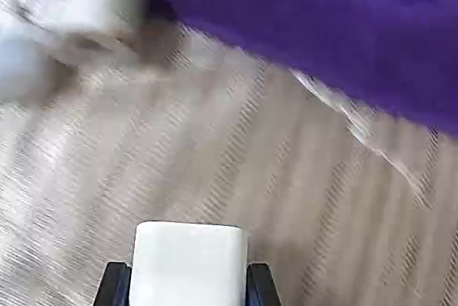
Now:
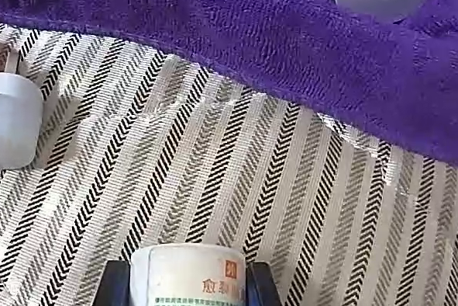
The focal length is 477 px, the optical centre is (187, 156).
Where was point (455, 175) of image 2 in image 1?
[424, 134]
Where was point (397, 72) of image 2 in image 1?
[367, 34]
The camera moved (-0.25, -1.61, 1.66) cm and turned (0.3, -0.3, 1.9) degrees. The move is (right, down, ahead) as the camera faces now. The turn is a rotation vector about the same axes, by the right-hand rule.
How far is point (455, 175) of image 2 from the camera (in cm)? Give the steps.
Same point in image 1: (424, 134)
Lens distortion: too large to triangulate
Depth by eye ~ 13.9 cm
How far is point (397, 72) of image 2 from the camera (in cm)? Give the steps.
Same point in image 1: (367, 34)
Lens distortion: too large to triangulate
Depth by eye ~ 12.2 cm
